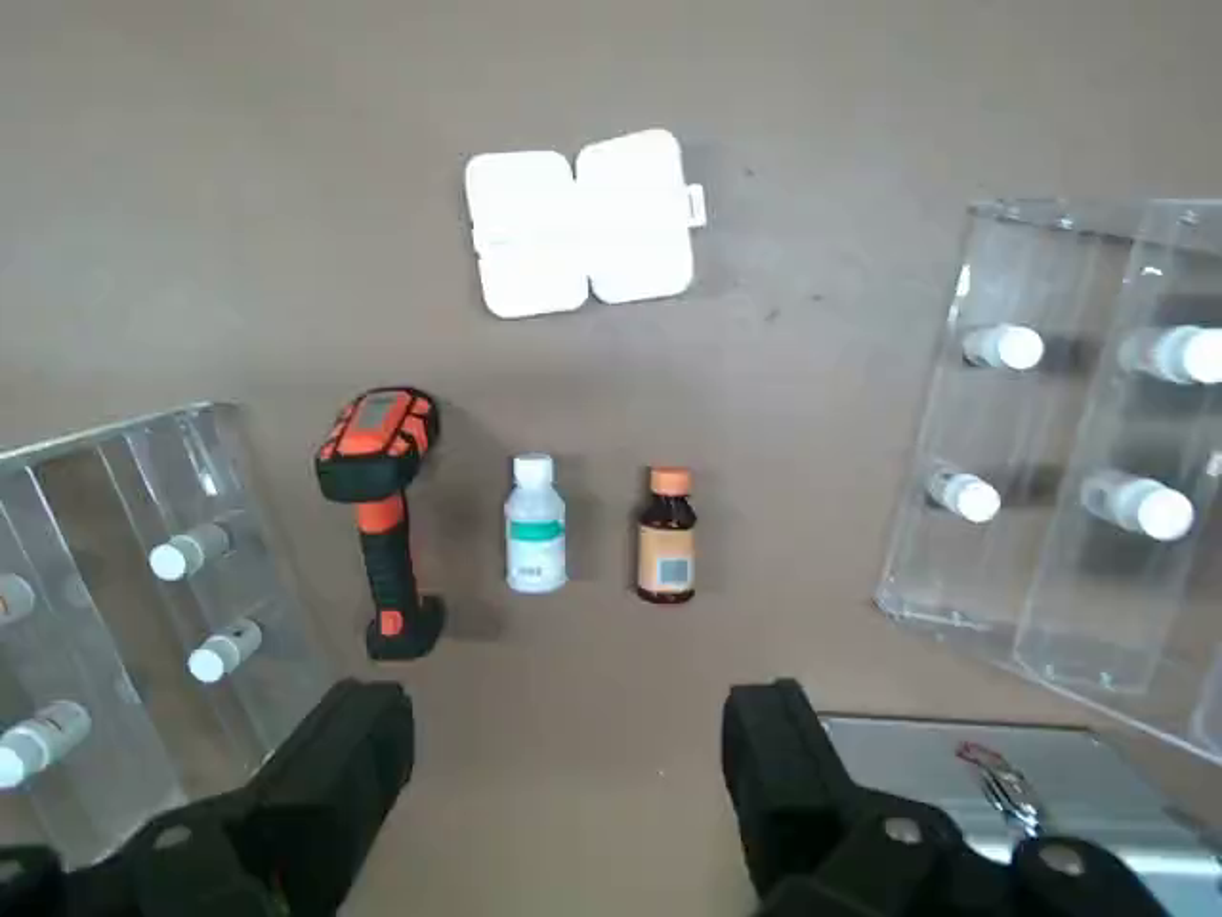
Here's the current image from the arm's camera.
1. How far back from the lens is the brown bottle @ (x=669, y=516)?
54.4 cm.
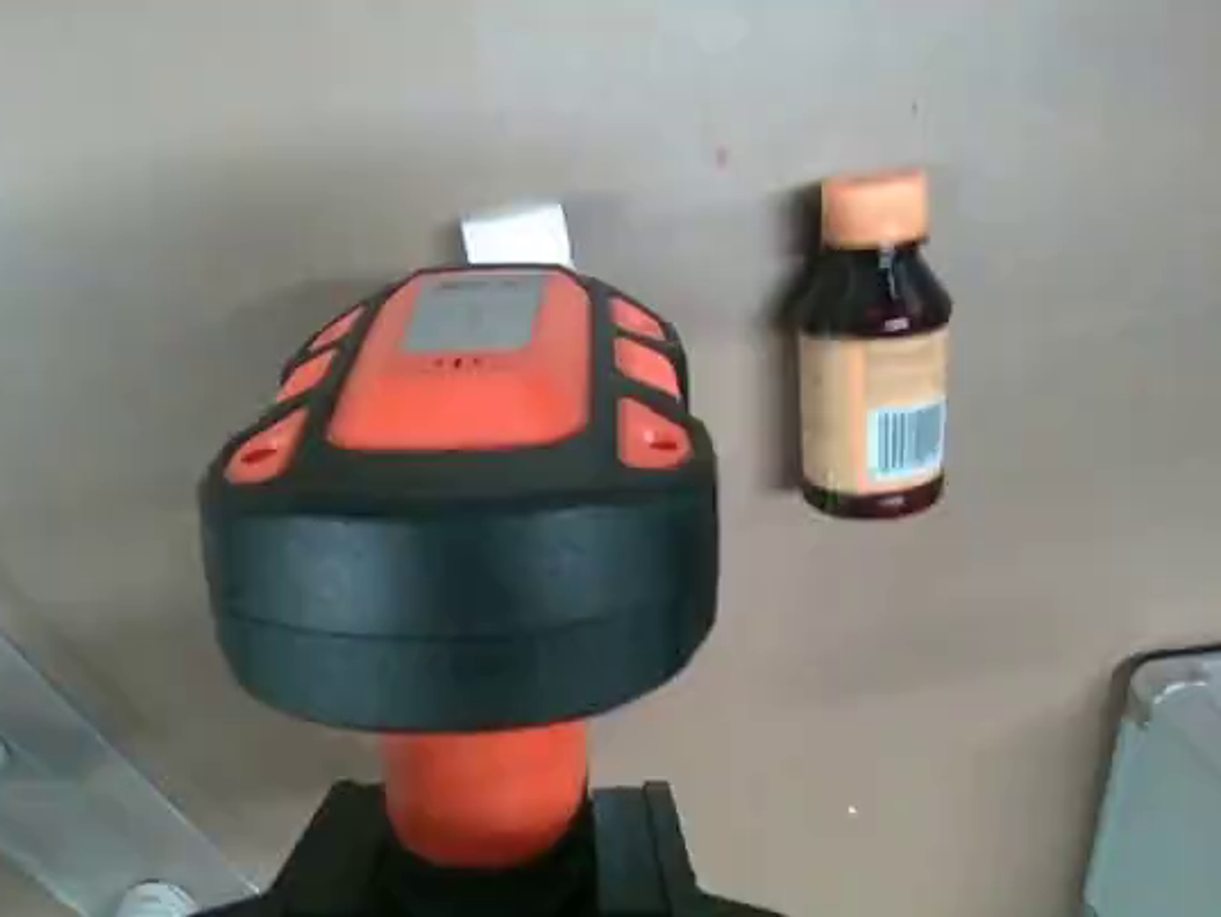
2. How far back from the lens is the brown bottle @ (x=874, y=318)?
24.8 cm.
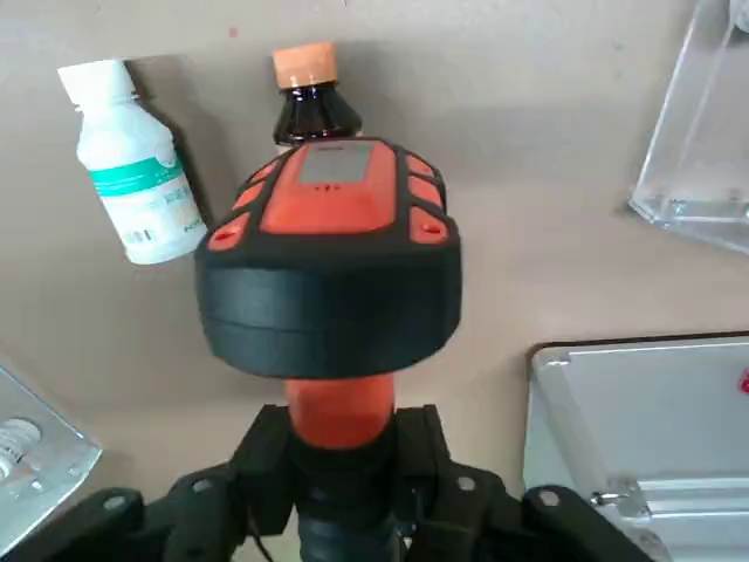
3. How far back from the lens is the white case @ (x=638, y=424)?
24.8 cm.
